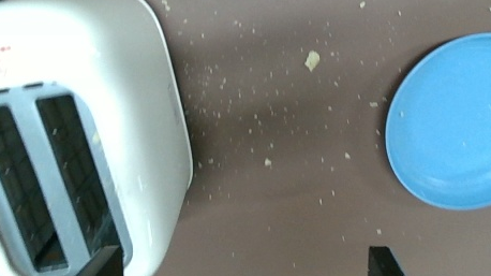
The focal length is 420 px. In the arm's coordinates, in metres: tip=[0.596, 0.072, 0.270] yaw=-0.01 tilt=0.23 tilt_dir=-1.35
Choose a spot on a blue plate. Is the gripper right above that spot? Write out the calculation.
Blue plate: at (476, 117)
Spot straight below the gripper: (248, 76)
Error right in the image ~ 0.250 m
Error up in the image ~ -0.056 m
Image right, in the arm's axes = (cos(yaw), sin(yaw)) = (cos(-0.01), sin(-0.01)) = (1.000, -0.010)
Image up, in the arm's axes = (-sin(yaw), cos(yaw)) = (0.010, 1.000)
Move = error right * image right + error up * image up = 0.250 * (1.000, -0.010) + (-0.056) * (0.010, 1.000) = (0.249, -0.059) m
Target = tip + move = (0.596, 0.072) + (0.249, -0.059) = (0.845, 0.013) m
Length of the move = sqrt(0.249**2 + (-0.059)**2) = 0.256 m
Lined up (within 0.02 m)? 0.256 >= 0.02, so no
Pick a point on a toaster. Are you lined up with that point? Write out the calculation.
Toaster: at (57, 125)
Spot straight below the gripper: (248, 76)
Error right in the image ~ -0.133 m
Error up in the image ~ 0.007 m, after correcting for the viewing angle (in raw pixels, the point is below the landing spot)
Image right, in the arm's axes = (cos(yaw), sin(yaw)) = (cos(-0.01), sin(-0.01)) = (1.000, -0.010)
Image up, in the arm's axes = (-sin(yaw), cos(yaw)) = (0.010, 1.000)
Move = error right * image right + error up * image up = -0.133 * (1.000, -0.010) + 0.007 * (0.010, 1.000) = (-0.133, 0.008) m
Target = tip + move = (0.596, 0.072) + (-0.133, 0.008) = (0.463, 0.080) m
Length of the move = sqrt((-0.133)**2 + 0.008**2) = 0.133 m
Lined up (within 0.02 m)? 0.133 >= 0.02, so no
